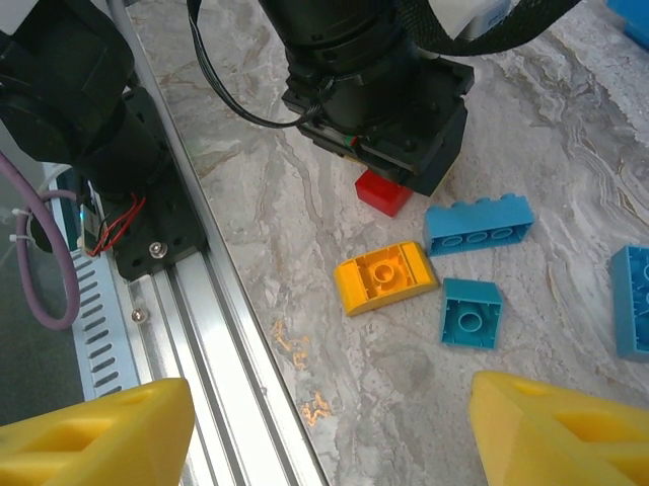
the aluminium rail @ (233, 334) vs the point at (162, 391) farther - the aluminium rail @ (233, 334)
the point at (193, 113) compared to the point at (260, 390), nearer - the point at (260, 390)
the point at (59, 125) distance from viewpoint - 0.226 m
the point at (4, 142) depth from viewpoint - 0.398 m
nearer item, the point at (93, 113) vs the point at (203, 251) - the point at (93, 113)
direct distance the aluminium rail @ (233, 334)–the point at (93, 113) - 0.166 m
